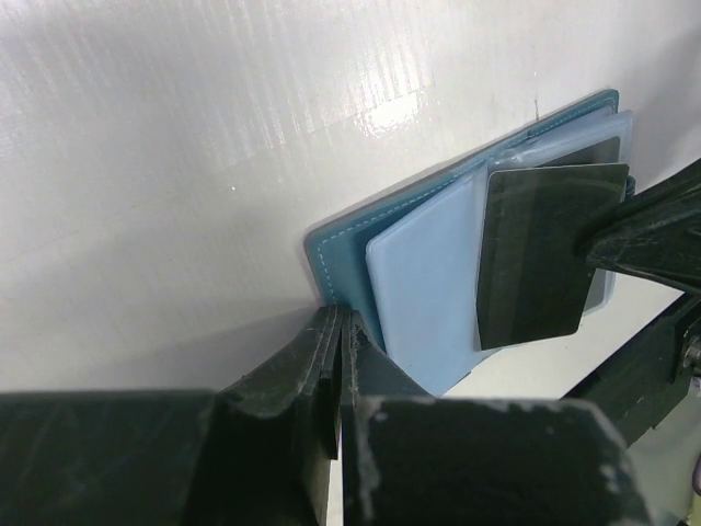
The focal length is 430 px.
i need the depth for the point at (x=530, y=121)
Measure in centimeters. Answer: Maybe 17.0 cm.
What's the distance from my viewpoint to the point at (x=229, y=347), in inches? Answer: 5.5 in from the camera.
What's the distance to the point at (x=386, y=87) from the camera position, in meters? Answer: About 0.133 m.
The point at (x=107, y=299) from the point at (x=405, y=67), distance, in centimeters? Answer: Around 11.2 cm, point to point.
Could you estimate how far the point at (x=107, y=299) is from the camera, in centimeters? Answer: It's about 11.7 cm away.
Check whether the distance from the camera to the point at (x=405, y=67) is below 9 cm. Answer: No
